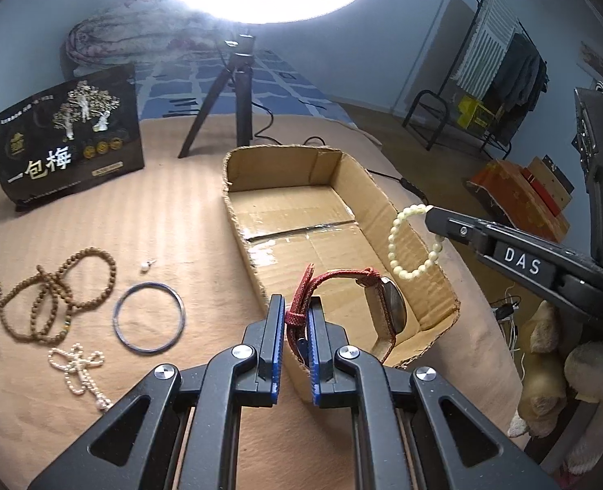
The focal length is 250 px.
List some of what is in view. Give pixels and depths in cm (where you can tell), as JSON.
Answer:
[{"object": "black printed bag", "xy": [68, 132]}, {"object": "wristwatch", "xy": [386, 308], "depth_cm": 11.4}, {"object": "white pearl string", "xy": [78, 367]}, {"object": "tripod", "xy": [243, 100], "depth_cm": 27.5}, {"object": "brown bead string", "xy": [56, 296]}, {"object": "open cardboard box", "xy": [292, 210], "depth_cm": 31.3}]

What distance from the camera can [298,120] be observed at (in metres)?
0.501

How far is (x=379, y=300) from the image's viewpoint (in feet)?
0.383

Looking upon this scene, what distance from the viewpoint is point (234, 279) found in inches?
9.53

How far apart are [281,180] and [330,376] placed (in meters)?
0.292

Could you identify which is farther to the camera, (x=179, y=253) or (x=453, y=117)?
(x=453, y=117)

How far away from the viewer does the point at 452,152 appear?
1756 mm

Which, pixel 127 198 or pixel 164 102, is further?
pixel 164 102

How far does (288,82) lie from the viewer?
74.3cm

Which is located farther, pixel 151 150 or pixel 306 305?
pixel 151 150

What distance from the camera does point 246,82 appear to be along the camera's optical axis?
262 mm

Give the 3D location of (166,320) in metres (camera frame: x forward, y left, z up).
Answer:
(0.196, 0.121, -0.069)

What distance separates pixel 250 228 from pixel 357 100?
187.6cm

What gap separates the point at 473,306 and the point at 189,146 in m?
0.497

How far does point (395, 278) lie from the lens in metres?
0.286

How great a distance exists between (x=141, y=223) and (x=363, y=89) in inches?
76.19

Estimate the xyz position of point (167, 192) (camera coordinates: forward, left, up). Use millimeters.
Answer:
(287, 173, 67)

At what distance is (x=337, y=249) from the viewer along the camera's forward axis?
11.64 inches
